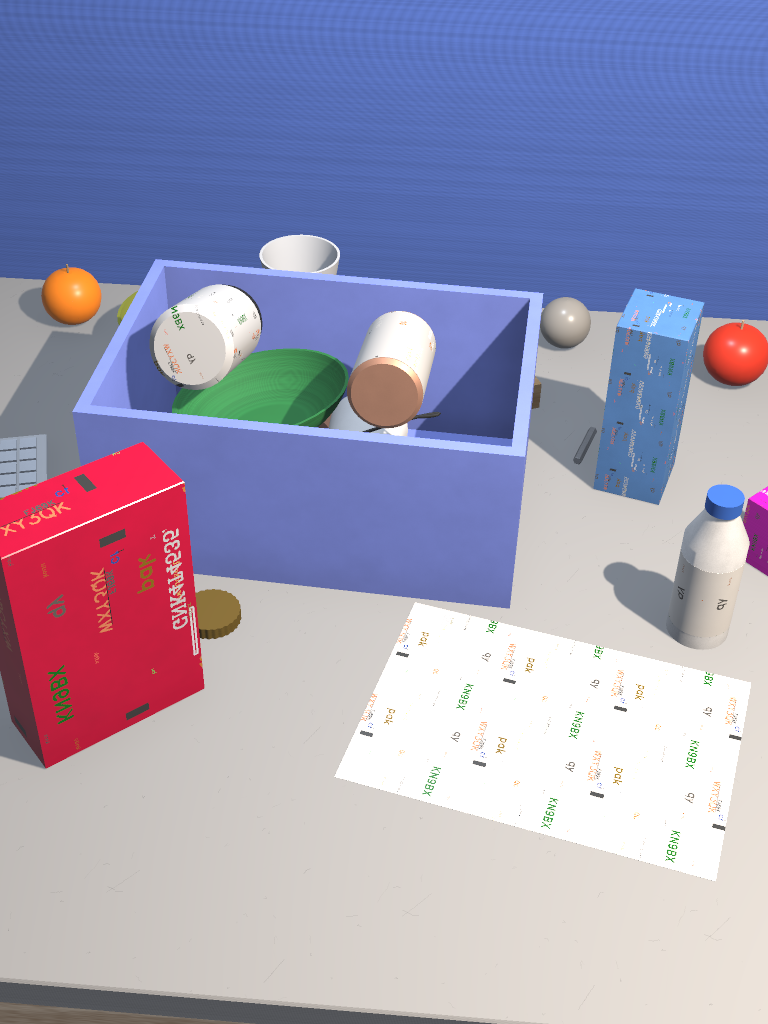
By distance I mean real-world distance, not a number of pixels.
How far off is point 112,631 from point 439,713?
27.6 cm

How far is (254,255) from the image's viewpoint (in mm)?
1937

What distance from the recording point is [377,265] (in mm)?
1931

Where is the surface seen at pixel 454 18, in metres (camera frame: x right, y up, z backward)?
(0.086, 0.602, -1.704)

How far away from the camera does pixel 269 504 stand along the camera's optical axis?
120.5 cm

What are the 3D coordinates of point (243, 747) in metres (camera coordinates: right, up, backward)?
(-0.112, -0.188, -1.114)

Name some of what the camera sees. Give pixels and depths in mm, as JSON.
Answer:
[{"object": "bottle", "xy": [709, 571], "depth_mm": 1149}, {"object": "bowl", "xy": [272, 389], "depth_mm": 1342}]

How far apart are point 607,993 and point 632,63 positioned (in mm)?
1180

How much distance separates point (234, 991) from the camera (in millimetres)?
948

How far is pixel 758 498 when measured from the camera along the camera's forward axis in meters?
1.256

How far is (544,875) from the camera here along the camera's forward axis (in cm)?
102.4

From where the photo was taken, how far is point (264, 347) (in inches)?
55.26

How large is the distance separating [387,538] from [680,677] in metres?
0.275

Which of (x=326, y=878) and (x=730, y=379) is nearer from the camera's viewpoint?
(x=326, y=878)

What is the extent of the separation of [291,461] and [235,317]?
0.532ft

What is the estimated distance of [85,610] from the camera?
1028 millimetres

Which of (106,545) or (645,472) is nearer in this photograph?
(106,545)
